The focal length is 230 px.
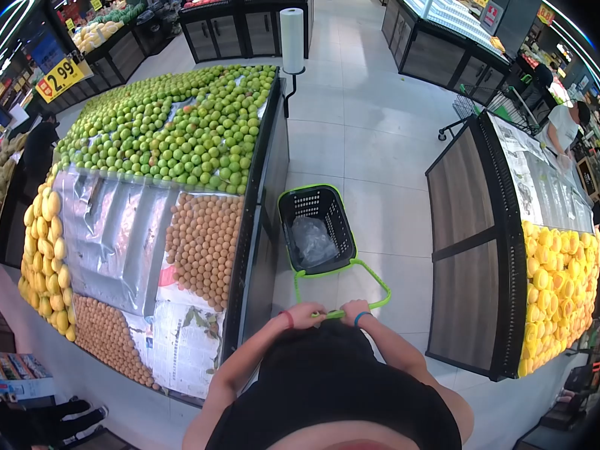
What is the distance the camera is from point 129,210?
648 millimetres

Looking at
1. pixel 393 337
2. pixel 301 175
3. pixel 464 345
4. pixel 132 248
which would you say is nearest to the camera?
pixel 393 337

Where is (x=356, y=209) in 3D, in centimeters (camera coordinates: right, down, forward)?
(45.5, -12.1, 182.0)

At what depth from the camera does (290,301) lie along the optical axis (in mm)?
1548

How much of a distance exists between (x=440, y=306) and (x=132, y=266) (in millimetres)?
1878

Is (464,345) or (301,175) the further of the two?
(301,175)

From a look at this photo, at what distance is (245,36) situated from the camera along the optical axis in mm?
2213

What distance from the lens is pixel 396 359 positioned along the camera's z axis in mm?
465

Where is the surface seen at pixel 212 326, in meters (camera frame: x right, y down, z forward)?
(-0.274, 0.325, 0.651)

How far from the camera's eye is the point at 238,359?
1.494ft

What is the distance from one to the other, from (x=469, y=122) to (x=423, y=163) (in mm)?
800

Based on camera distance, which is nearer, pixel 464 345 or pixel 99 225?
pixel 99 225

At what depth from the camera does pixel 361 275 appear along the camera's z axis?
1.657 metres

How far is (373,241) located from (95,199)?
69.57 inches

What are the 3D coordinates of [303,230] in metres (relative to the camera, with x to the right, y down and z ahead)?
(0.021, 0.036, 1.546)

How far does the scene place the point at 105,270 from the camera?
578 millimetres

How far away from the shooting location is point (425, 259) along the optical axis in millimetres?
1678

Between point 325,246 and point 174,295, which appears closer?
point 174,295

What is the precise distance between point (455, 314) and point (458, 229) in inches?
22.89

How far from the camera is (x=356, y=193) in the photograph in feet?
6.091

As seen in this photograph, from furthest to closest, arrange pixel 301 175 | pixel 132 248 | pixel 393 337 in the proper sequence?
pixel 301 175 → pixel 132 248 → pixel 393 337

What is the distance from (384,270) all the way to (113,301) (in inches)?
68.19

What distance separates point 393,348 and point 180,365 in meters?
0.657
